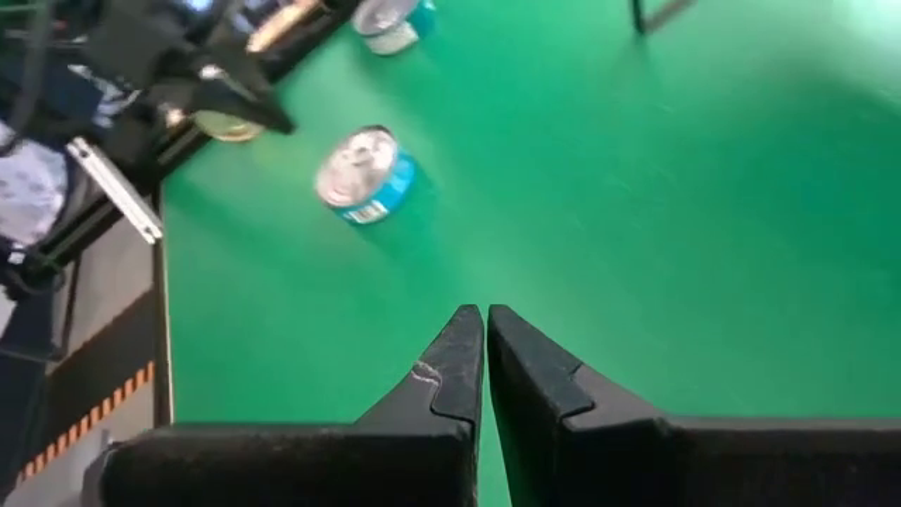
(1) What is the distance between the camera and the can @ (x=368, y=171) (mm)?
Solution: around 384 mm
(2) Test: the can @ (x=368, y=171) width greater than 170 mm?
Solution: no
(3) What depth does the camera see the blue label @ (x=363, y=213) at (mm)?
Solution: around 387 mm
